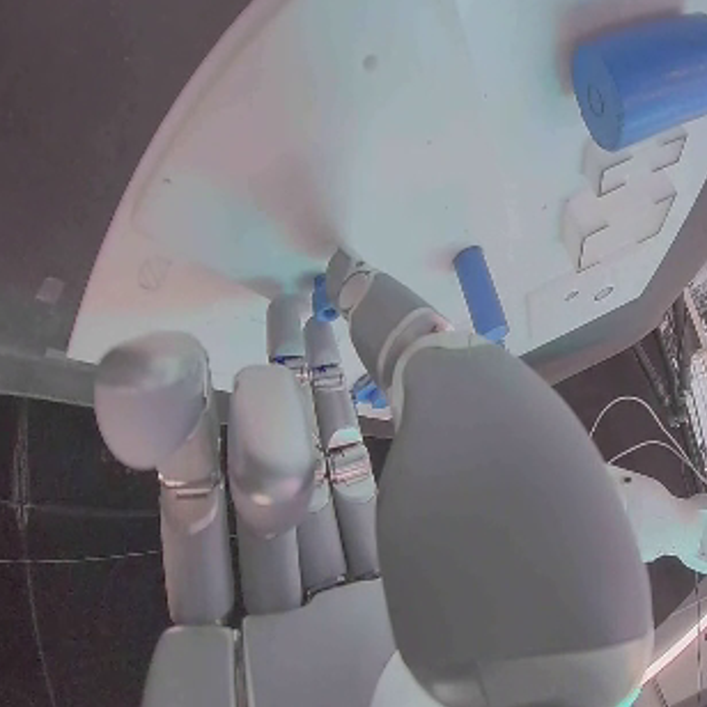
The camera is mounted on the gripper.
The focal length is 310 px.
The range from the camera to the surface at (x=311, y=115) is 8 centimetres.
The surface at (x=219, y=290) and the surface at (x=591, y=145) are 19 centimetres apart.
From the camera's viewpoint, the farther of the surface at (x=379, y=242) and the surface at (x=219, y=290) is the surface at (x=219, y=290).
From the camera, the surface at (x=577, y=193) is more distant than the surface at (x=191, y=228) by 3 centimetres.
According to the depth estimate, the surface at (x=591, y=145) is 11 centimetres from the camera.
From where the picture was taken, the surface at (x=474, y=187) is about 12 centimetres away.
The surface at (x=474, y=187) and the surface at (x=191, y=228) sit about 11 centimetres from each other.
